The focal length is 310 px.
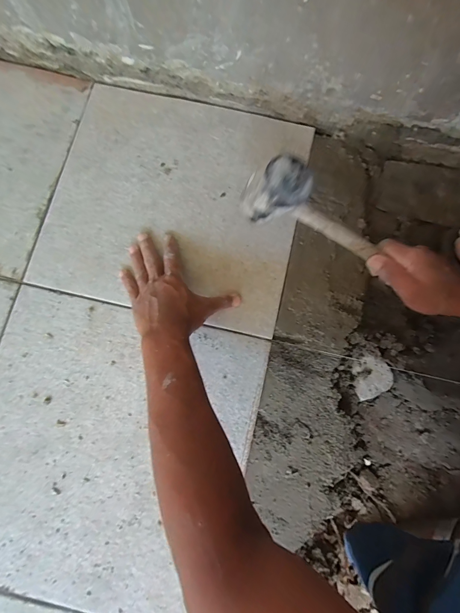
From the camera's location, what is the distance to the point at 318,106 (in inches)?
19.21

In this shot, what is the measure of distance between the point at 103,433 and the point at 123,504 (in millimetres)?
99

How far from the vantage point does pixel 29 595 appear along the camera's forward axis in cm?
40.1

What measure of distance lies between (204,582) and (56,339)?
381mm

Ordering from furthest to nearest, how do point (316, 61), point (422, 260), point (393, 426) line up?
point (393, 426)
point (316, 61)
point (422, 260)

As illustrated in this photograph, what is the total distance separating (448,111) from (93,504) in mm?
755

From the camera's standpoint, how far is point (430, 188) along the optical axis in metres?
0.533

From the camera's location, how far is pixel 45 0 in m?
0.436

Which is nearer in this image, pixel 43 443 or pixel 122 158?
pixel 43 443

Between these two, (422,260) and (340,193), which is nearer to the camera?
(422,260)

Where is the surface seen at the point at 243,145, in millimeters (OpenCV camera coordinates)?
(22, -274, 519)

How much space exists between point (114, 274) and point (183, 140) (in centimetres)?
25.8

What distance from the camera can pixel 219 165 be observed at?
515 millimetres

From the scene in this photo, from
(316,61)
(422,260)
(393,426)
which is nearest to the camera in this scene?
(422,260)

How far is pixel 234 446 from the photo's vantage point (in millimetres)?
435

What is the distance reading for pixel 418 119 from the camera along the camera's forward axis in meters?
0.468

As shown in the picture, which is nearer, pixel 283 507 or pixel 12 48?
pixel 283 507

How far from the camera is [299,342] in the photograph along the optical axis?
1.533ft

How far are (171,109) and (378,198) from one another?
1.298ft

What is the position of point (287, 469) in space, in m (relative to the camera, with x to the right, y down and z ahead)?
(0.083, 0.232, 0.436)

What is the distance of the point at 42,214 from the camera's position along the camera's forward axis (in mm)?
503

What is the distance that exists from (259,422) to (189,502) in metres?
0.223

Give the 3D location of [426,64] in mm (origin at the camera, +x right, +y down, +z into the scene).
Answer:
(254, -312, 393)
